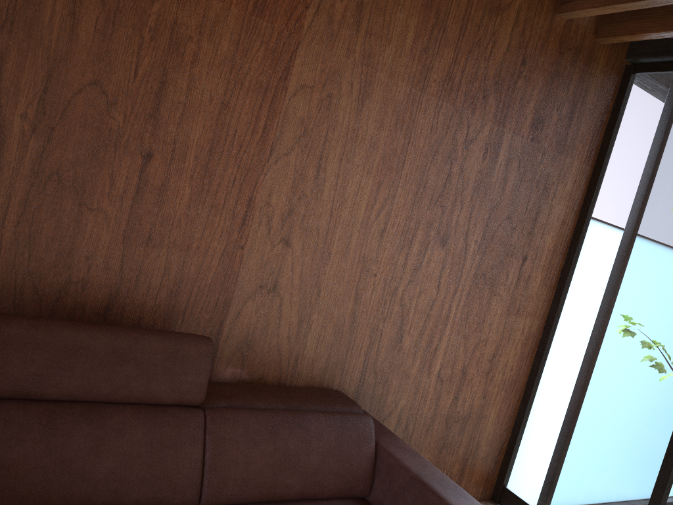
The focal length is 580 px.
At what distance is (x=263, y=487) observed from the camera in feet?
5.85

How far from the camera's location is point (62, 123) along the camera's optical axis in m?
1.63

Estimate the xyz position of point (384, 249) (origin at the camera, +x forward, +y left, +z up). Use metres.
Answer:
(2.31, -0.15, 0.02)

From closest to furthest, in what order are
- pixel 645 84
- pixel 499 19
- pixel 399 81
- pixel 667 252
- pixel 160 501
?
pixel 160 501 → pixel 399 81 → pixel 499 19 → pixel 667 252 → pixel 645 84

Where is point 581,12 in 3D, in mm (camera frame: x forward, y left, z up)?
(2428, -980, 1012)

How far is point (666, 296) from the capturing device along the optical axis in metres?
2.47

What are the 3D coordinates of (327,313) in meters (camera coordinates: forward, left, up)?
(2.23, 0.07, -0.22)

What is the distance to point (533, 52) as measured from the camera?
249 cm

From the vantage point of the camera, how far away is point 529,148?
8.53 feet

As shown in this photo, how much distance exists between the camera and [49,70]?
5.21 feet

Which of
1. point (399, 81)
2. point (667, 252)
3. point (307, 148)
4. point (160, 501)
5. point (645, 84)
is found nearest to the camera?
point (160, 501)

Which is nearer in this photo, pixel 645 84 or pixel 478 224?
pixel 478 224

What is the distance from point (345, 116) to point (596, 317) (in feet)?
5.08

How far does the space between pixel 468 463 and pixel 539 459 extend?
34 centimetres

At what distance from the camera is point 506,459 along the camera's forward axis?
2.97 meters

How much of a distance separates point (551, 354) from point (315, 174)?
5.20ft

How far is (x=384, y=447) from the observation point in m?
2.07

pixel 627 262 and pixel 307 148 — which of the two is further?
pixel 627 262

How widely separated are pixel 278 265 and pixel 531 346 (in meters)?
1.49

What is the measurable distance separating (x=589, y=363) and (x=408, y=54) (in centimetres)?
163

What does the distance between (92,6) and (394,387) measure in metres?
1.78

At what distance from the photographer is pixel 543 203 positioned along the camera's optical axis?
8.94 feet
